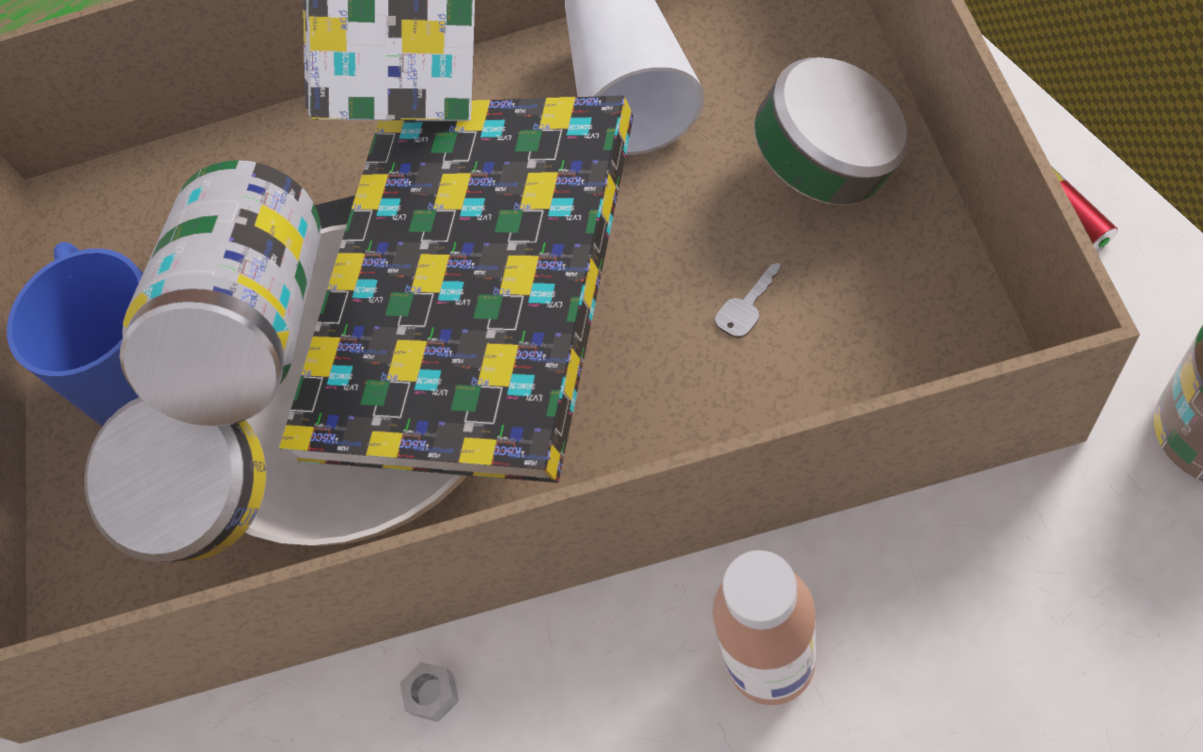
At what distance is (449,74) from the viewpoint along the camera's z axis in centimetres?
66.4

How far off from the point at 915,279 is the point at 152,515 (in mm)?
434

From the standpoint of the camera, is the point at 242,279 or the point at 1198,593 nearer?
the point at 242,279

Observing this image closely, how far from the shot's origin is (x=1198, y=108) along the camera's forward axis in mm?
1145

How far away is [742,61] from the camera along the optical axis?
0.781m

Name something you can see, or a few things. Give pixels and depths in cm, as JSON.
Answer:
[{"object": "can", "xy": [831, 131], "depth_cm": 66.1}]

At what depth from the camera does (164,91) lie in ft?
2.613

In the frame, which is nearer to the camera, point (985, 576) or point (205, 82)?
point (985, 576)

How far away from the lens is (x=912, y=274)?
691 millimetres

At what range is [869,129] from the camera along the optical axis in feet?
2.205

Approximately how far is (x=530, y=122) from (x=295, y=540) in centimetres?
26.0

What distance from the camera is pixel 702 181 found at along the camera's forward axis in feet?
2.440

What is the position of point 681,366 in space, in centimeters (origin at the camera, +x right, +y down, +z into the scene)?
(4.6, -0.6, 68.9)

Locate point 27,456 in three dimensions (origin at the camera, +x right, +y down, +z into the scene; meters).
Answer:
(-0.353, 0.049, 0.733)

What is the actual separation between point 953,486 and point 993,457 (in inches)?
1.07

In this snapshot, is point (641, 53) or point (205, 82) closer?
point (641, 53)

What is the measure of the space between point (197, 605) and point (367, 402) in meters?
0.132

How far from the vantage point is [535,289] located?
24.26 inches
